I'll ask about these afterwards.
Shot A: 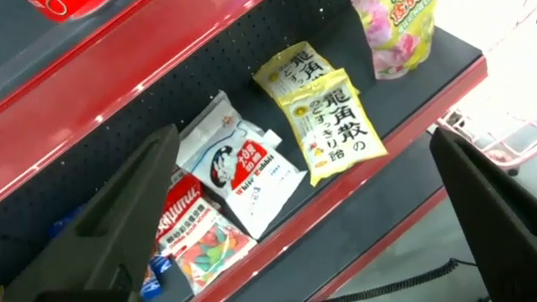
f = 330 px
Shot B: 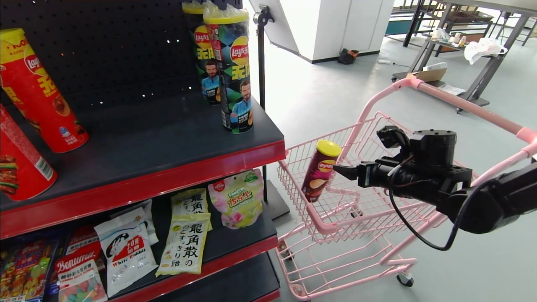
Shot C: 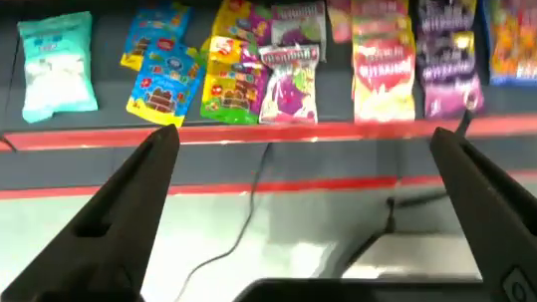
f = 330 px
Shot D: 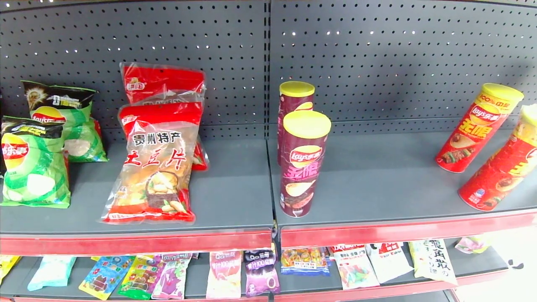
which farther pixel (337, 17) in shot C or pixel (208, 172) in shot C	pixel (208, 172) in shot C
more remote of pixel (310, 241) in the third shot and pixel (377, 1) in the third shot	pixel (310, 241) in the third shot
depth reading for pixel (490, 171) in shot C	4 inches
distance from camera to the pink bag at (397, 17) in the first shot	20 inches
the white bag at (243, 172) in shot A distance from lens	22 inches
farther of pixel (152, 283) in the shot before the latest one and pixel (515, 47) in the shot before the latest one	pixel (152, 283) in the shot before the latest one
